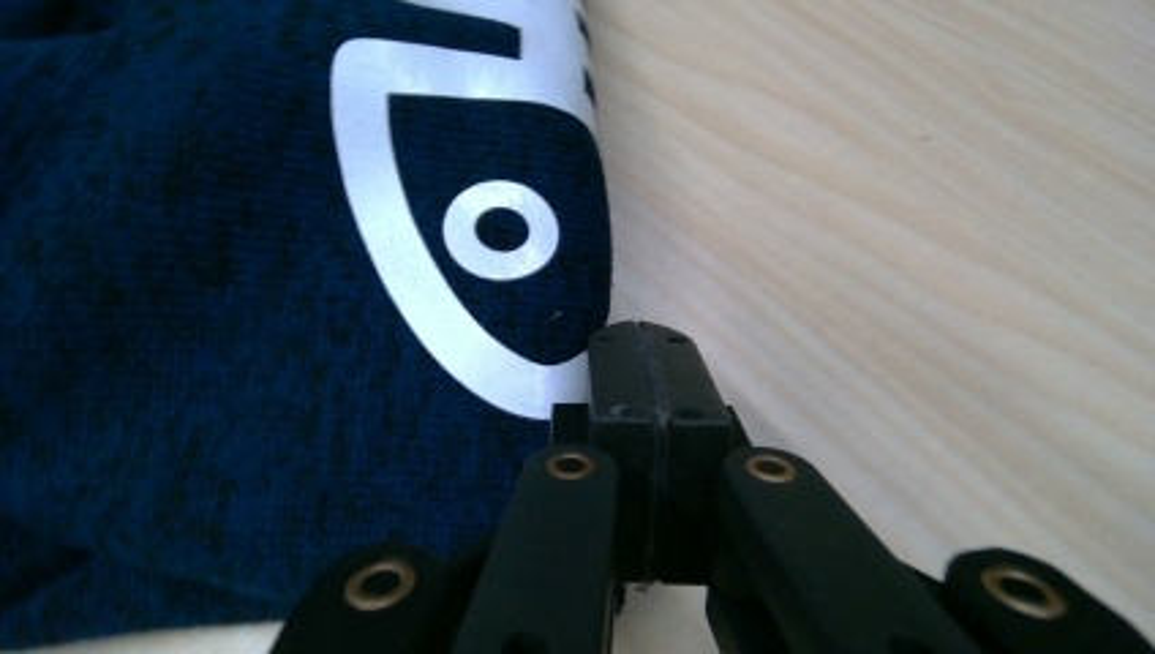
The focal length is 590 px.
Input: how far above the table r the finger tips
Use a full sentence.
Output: The fingertips are 2.1 cm off the table.
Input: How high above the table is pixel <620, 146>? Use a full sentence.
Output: Pixel <620, 146> is 0.0 cm above the table.
